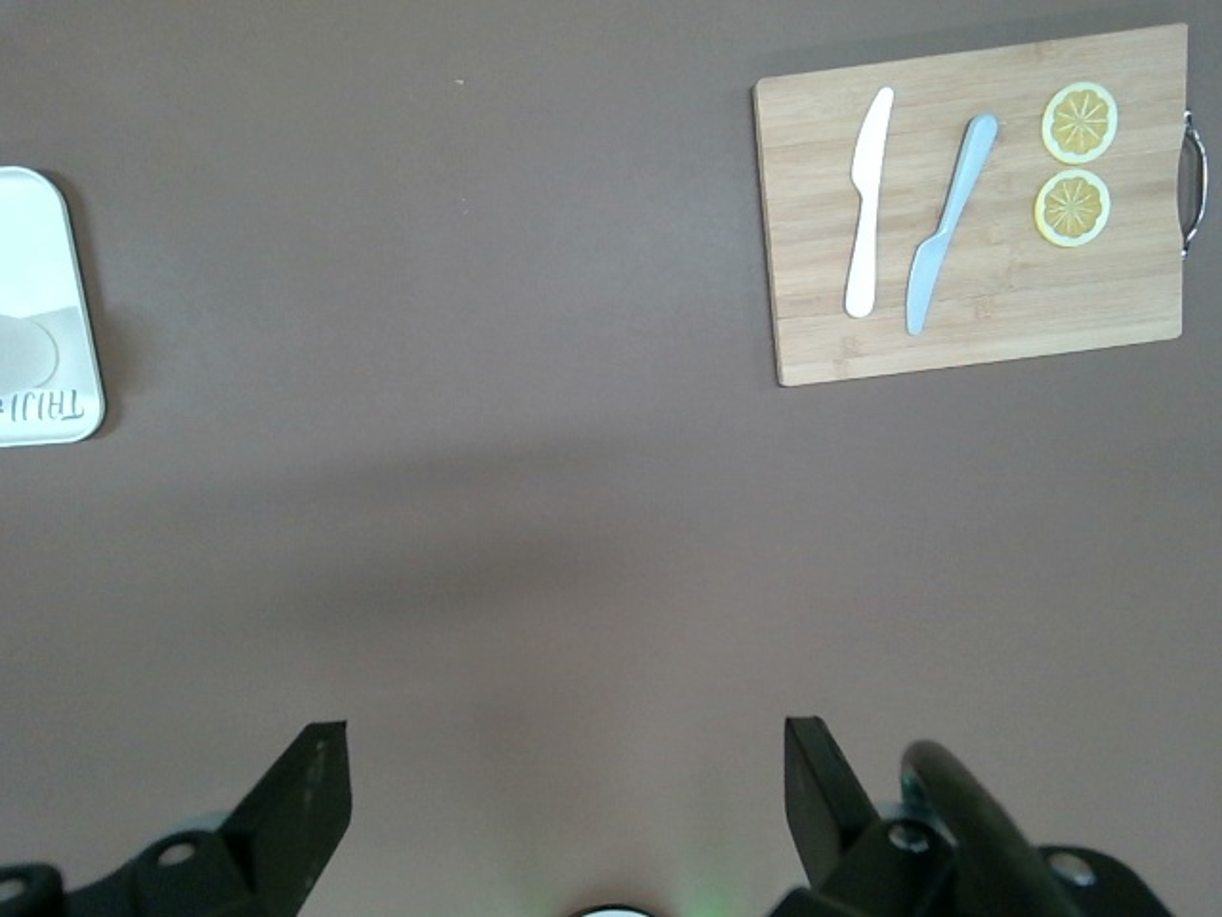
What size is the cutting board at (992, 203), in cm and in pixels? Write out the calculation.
Real size: about 32.6 cm
Endpoints: (767, 231), (1176, 181)
Apparent size = sqrt((1176 - 767)^2 + (231 - 181)^2) = 412 px
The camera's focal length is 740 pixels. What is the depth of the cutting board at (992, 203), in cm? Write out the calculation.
Depth = focal length * real size / apparent size = 740 * 32.6 / 412 = 58.6 cm
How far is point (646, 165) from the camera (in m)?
0.589
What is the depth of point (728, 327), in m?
0.612
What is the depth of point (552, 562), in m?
0.646
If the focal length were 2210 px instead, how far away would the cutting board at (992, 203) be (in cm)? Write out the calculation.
Depth = focal length * real size / apparent size = 2210 * 32.6 / 412 = 174.9 cm
